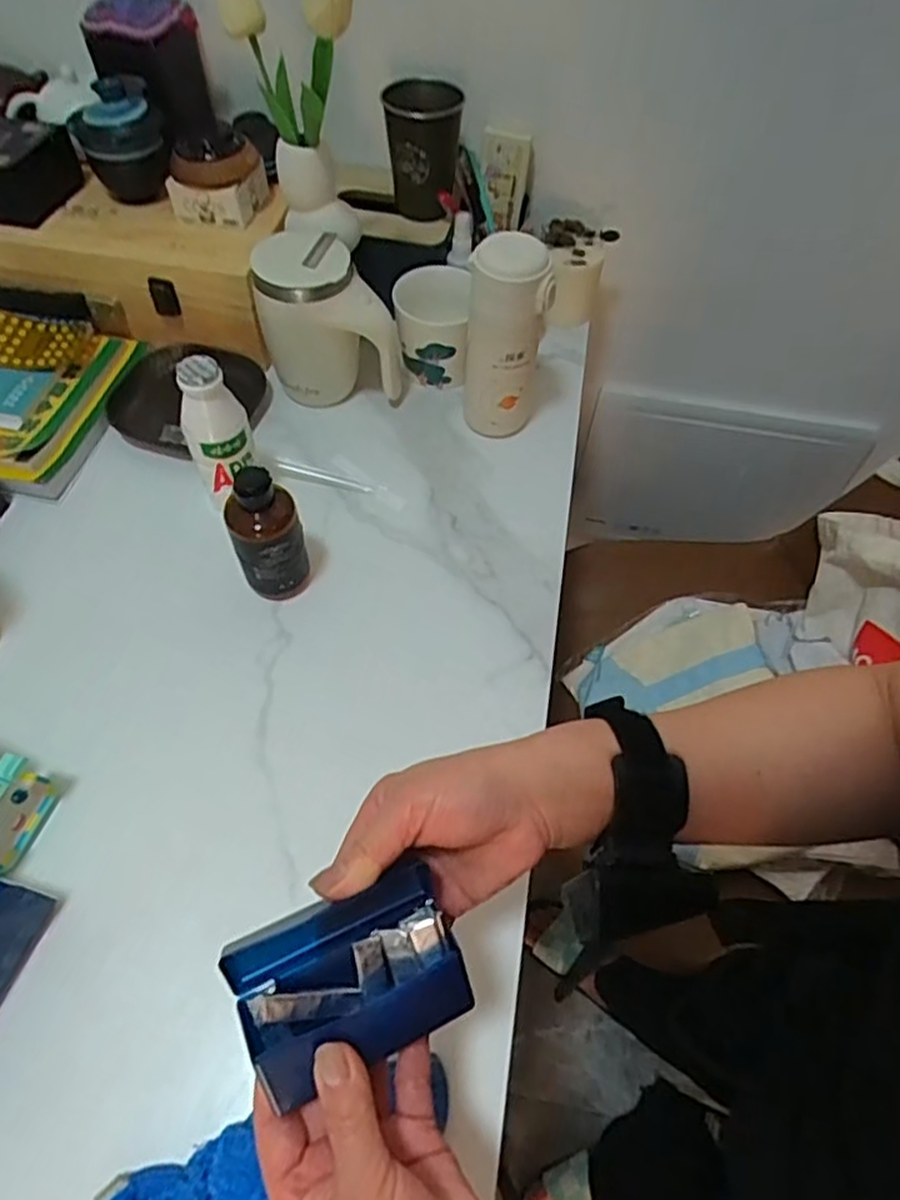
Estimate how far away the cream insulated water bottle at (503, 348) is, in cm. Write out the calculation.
Edge pixels: (515, 231), (502, 438)
Physical size ≈ 19.0 cm
Size in the image = sqrt((515 - 502)^2 + (438 - 231)^2) = 207 px
Focal length ≈ 700 px
Depth = focal length * physical size / size in the image = 700 * 19.0 / 207 = 64.3 cm
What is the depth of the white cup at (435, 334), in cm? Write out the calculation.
Edge pixels: (433, 265), (425, 385)
Physical size ≈ 12.2 cm
Size in the image = sqrt((433 - 425)^2 + (385 - 265)^2) = 120 px
Depth = focal length * physical size / size in the image = 700 * 12.2 / 120 = 71.2 cm
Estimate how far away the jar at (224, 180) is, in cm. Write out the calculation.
Edge pixels: (219, 119), (219, 225)
Physical size ≈ 10.3 cm
Size in the image = 225 - 119 = 106 px
Depth = focal length * physical size / size in the image = 700 * 10.3 / 106 = 68.0 cm
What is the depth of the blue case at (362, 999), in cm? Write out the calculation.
Edge pixels: (244, 1038), (452, 933)
Physical size ≈ 10.1 cm
Size in the image = sqrt((452 - 244)^2 + (1038 - 933)^2) = 233 px
Depth = focal length * physical size / size in the image = 700 * 10.1 / 233 = 30.3 cm
